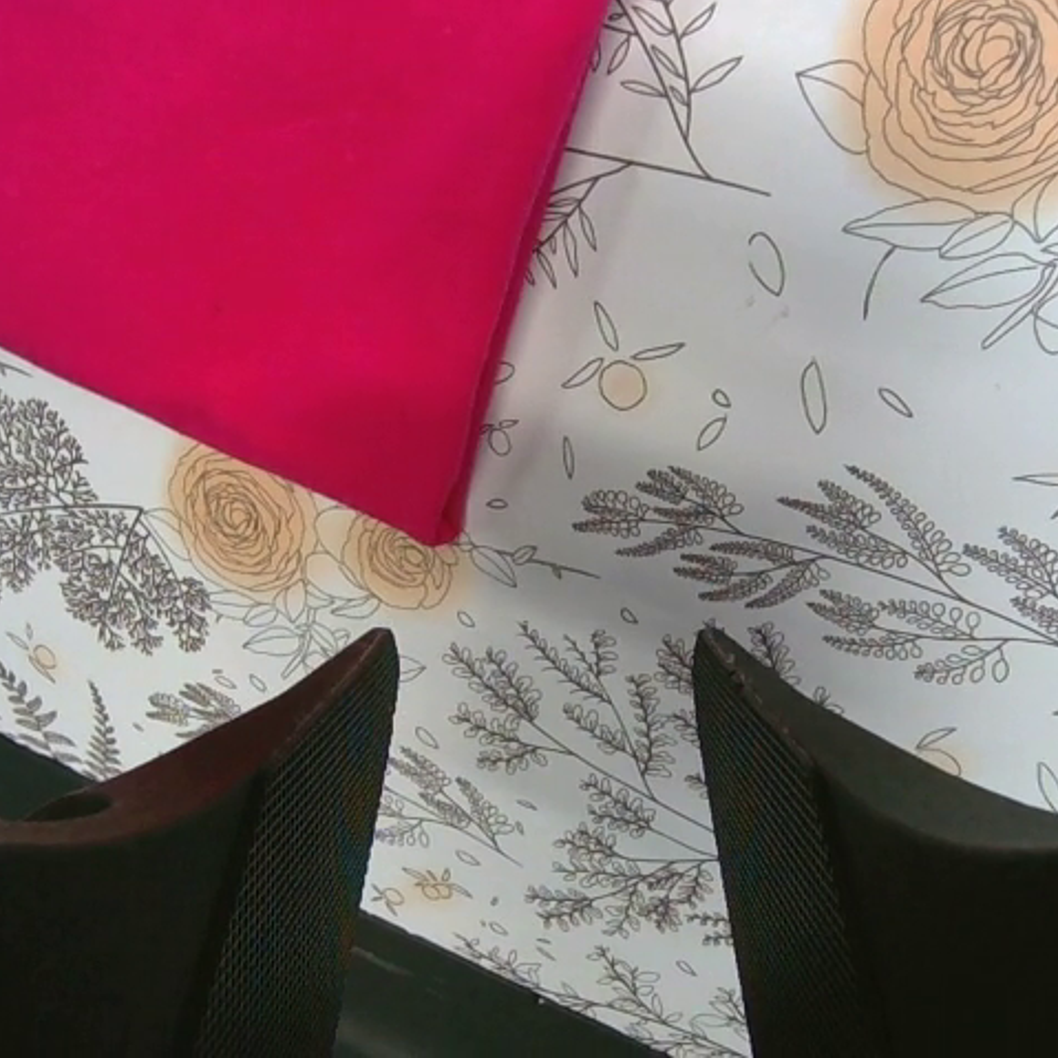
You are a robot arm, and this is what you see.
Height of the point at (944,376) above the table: 0 inches
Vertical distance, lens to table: 6 inches
